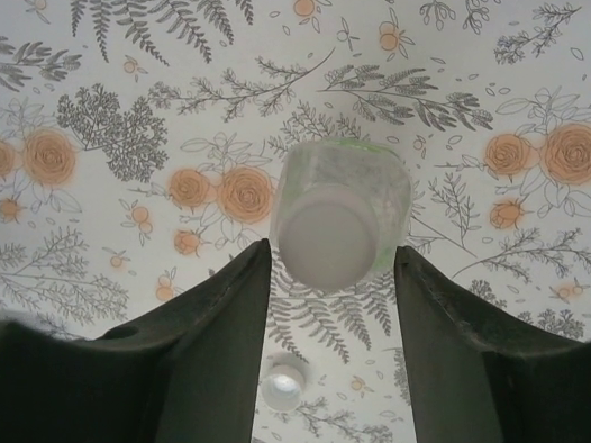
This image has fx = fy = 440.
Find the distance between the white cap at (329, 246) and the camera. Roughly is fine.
about 14 cm

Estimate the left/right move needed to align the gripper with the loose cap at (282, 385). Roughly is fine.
left 4 cm

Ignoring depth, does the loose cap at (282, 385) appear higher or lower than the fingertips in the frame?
lower

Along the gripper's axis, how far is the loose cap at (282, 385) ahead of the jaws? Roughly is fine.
about 2 cm

